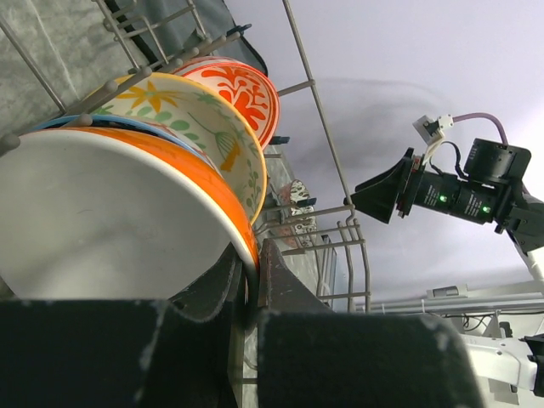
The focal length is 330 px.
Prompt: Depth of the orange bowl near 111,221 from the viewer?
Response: It's about 0.158 m away.

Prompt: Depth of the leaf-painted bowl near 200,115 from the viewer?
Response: It's about 0.204 m away.

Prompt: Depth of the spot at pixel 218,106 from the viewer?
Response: It's about 0.197 m away.

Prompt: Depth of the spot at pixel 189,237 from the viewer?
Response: It's about 0.159 m away.

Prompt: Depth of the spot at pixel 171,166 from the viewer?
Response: It's about 0.106 m away.

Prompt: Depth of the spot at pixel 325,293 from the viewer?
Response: It's about 0.744 m away.

